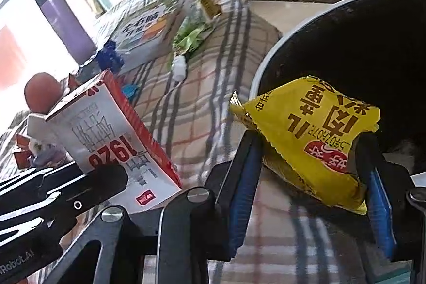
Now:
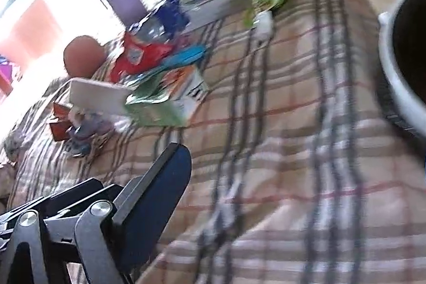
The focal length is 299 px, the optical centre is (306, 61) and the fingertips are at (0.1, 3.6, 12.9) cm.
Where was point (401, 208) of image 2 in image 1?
[256, 223]
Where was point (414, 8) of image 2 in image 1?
[298, 47]
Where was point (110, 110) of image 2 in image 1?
[62, 141]
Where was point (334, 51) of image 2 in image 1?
[224, 92]
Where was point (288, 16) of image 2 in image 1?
[199, 59]
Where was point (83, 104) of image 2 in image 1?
[39, 137]
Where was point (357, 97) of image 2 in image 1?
[233, 131]
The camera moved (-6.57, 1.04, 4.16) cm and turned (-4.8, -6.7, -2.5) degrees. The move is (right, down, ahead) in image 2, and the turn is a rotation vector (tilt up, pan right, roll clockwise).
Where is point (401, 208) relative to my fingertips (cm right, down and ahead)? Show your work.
Match in image 1: (256, 223)
Lens distortion: too large to triangulate
Estimated depth ≈ 13.6 cm
Right of the camera ≈ 4.9 cm
Down from the camera ≈ 7.6 cm
Offset = (right, down, depth) − fingertips = (4.9, 7.6, 13.6) − (0.1, 3.6, 12.9) = (4.8, 4.0, 0.7) cm
Between the fingers? no
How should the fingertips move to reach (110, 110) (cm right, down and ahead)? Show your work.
Match in image 1: (62, 141)
Lens distortion: too large to triangulate
Estimated depth ≈ 26.7 cm
Right of the camera ≈ -20.9 cm
Down from the camera ≈ 5.2 cm
Offset = (right, down, depth) − fingertips = (-20.9, 5.2, 26.7) − (0.1, 3.6, 12.9) = (-21.0, 1.6, 13.8) cm
Between the fingers? no
